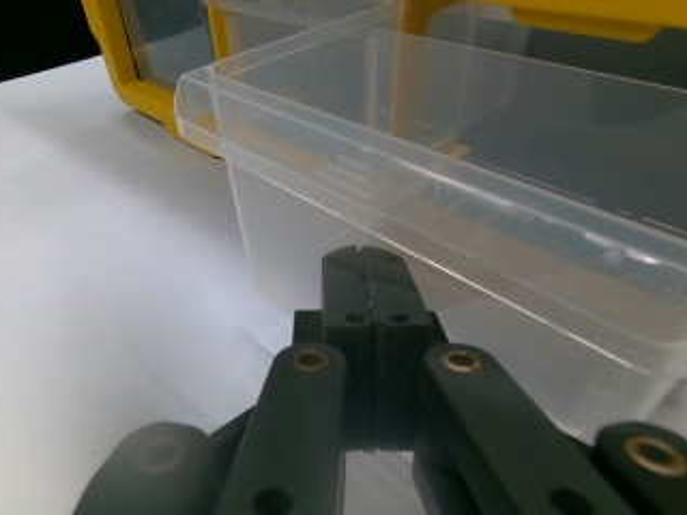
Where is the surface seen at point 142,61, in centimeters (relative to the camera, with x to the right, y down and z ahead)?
(-14.3, -14.1, 32.5)

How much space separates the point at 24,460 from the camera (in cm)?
14.3

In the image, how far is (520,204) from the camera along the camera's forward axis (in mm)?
66

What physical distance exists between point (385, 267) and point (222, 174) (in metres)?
0.212

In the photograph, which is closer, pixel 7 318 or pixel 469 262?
pixel 469 262

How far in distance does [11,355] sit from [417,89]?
185mm

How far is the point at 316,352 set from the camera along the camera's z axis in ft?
0.244

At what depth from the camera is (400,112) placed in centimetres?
17.6

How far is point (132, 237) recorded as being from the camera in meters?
0.233

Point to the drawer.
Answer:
(464, 138)

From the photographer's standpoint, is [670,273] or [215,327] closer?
[670,273]

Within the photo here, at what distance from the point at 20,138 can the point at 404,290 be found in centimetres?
35.2

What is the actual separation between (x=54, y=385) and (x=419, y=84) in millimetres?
172

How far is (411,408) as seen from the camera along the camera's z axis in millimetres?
78

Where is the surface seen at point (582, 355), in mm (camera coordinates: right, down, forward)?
(39, 16, 79)

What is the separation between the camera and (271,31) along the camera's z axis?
8.94 inches

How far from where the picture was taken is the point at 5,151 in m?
0.307

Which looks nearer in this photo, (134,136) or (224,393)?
(224,393)
